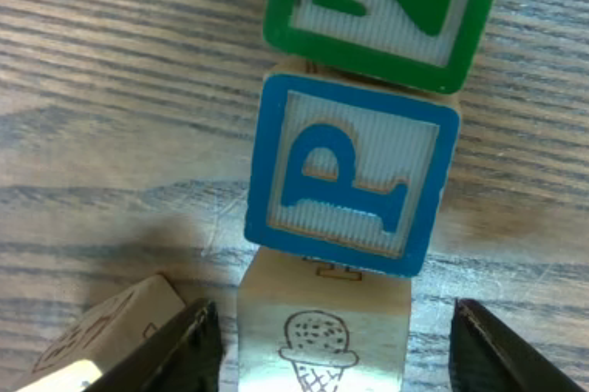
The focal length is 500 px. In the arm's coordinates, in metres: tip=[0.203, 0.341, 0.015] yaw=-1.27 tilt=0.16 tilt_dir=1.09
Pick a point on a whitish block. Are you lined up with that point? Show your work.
Whitish block: pixel (322, 309)
Where the gripper would land: (331, 326)
Error right in the image: about -0.002 m
Error up in the image: about 0.008 m
Image right, in the arm's axes = (cos(yaw), sin(yaw)) = (cos(-1.27), sin(-1.27)) = (0.296, -0.955)
Image up, in the arm's axes = (-sin(yaw), cos(yaw)) = (0.955, 0.296)
Move = error right * image right + error up * image up = -0.002 * (0.296, -0.955) + 0.008 * (0.955, 0.296) = (0.007, 0.004) m
Goal = tip + move = (0.203, 0.341) + (0.007, 0.004) = (0.210, 0.345) m
Length of the move = sqrt(0.007^2 + 0.004^2) = 0.008 m
Lined up (within 0.02 m)? 0.008 < 0.02, so yes
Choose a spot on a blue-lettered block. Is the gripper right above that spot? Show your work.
Blue-lettered block: pixel (356, 138)
Where the gripper would land: (331, 326)
Error right in the image: about 0.004 m
Error up in the image: about 0.041 m
Image right, in the arm's axes = (cos(yaw), sin(yaw)) = (cos(-1.27), sin(-1.27)) = (0.296, -0.955)
Image up, in the arm's axes = (-sin(yaw), cos(yaw)) = (0.955, 0.296)
Move = error right * image right + error up * image up = 0.004 * (0.296, -0.955) + 0.041 * (0.955, 0.296) = (0.040, 0.008) m
Goal = tip + move = (0.203, 0.341) + (0.040, 0.008) = (0.243, 0.349) m
Length of the move = sqrt(0.040^2 + 0.008^2) = 0.041 m
Lined up (within 0.02 m)? 0.041 >= 0.02, so no
